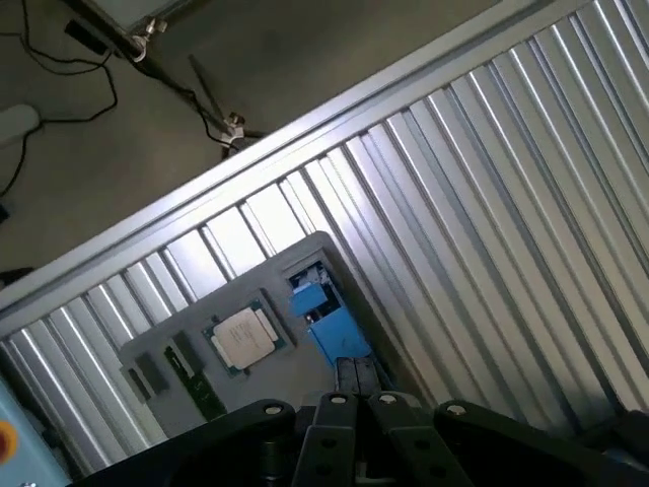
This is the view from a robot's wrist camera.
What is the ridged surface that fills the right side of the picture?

A grooved metal table

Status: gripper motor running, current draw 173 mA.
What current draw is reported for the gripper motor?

173 mA

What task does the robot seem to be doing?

Handling computer parts in a tray

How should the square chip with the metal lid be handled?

Gently, by its edges

The small square chip seen at x=242, y=337 is how far from the camera?

about 12.8 inches

For a 1.1 inches opening, is the small square chip seen at x=242, y=337 narrow enough? Return a boolean.

false

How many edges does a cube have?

12

